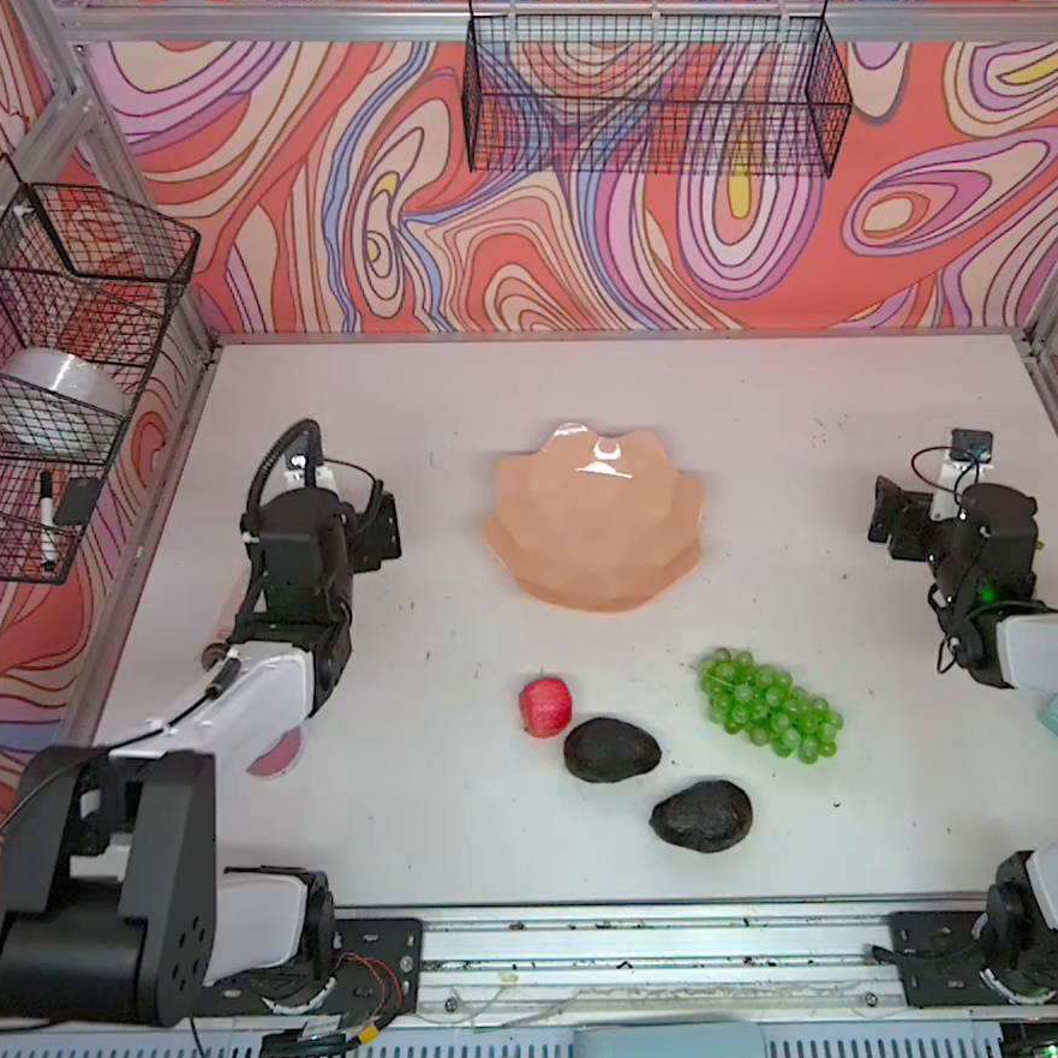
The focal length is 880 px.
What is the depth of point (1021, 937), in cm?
67.3
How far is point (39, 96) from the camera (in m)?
0.91
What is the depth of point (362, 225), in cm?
113.5
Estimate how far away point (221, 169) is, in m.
1.07
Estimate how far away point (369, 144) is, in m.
1.05
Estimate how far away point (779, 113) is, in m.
1.04
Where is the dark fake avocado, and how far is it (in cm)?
(601, 749), 82.1 cm
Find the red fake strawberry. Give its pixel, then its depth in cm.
(547, 706), 84.9 cm
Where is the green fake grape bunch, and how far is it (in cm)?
(763, 705), 85.2 cm
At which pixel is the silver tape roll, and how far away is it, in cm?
(58, 376), 75.3 cm
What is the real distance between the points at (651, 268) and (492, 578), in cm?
48.8
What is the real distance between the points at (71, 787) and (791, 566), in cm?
75.6
